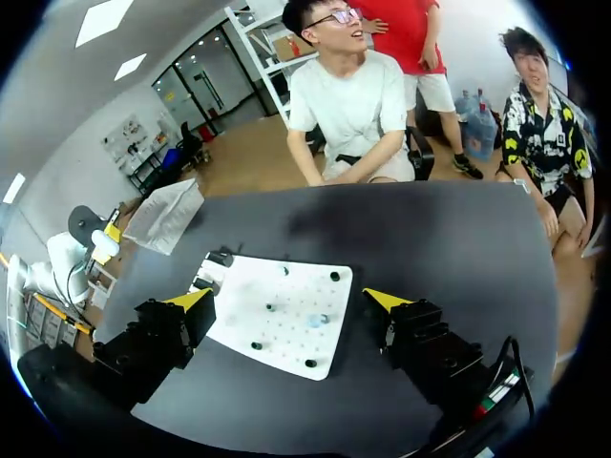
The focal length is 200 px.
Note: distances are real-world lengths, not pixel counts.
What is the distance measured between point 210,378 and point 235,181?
222.2 cm

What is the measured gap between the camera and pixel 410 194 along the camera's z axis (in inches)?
12.53

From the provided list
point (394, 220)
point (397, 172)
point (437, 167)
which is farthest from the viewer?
point (437, 167)

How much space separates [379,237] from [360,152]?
0.604 m

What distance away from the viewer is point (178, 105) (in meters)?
3.578

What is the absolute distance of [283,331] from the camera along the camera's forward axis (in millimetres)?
244

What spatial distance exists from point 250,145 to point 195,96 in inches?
90.58

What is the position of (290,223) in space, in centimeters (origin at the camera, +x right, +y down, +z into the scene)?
(-0.8, 0.2, 38.4)

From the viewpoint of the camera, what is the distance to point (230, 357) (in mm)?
244

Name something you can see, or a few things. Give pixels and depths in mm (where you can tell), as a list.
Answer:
- board (277, 321): 258 mm
- box (162, 214)

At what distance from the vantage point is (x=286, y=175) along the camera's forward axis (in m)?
1.942

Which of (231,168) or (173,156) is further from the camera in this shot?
(173,156)

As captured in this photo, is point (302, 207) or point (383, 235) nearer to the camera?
point (383, 235)

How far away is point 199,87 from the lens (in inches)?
129.24

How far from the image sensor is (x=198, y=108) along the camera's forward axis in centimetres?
364.8

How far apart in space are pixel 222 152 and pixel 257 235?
330.7 cm

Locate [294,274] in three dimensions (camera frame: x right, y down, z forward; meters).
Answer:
(0.000, 0.078, 0.299)

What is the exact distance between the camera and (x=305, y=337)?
22.8cm
